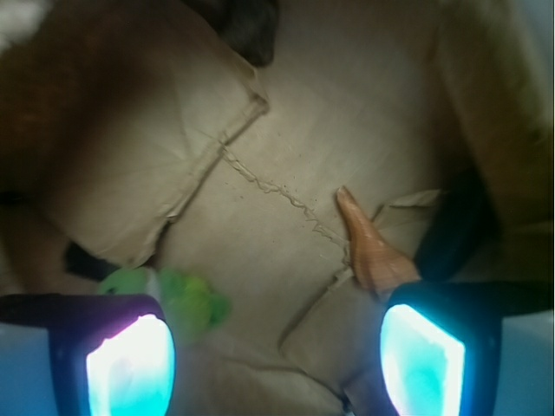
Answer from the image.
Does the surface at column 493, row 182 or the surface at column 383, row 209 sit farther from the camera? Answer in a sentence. The surface at column 383, row 209 is farther.
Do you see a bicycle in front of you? No, there is no bicycle in view.
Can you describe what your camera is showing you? My two brightly lit gripper fingers, glowing cyan with a hint of pink, reach in from the bottom over a crumpled tan, cardboard-like surface. A bright green object lies near the left finger, and a smooth orange-brown object with a tapered tip lies near the right one. Some dark items are partly visible around the edges.
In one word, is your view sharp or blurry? Blurry
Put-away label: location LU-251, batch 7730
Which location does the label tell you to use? Location LU-251
